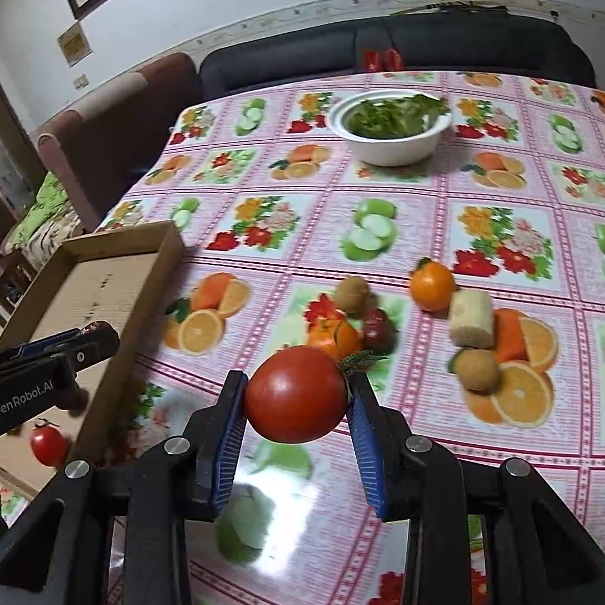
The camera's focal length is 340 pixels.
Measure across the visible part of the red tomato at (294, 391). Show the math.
Real span ~ 3.2 cm
Edge pixels: (291, 347), (299, 443)
Apparent span = sqrt((299 - 291)**2 + (443 - 347)**2) = 96 px
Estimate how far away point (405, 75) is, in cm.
44.6
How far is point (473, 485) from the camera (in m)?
0.06
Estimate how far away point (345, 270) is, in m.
0.28
